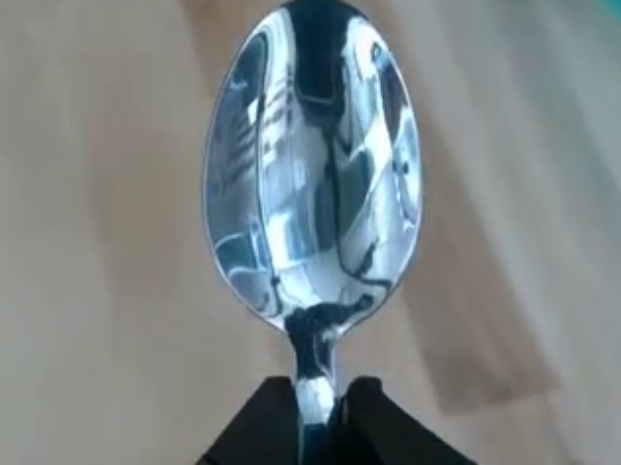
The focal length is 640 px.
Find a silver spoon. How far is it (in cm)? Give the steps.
Position in the image: (314, 158)
Edge pixels: (207, 238), (416, 238)
Span in pixels = 416 − 207 = 209 px
True span ≈ 3.7 cm
Distance = focal length × true span / span in pixels = 640 × 3.7 / 209 = 11.3 cm
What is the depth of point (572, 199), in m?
0.224
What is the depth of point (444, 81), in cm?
23.4
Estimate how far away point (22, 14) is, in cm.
22.3
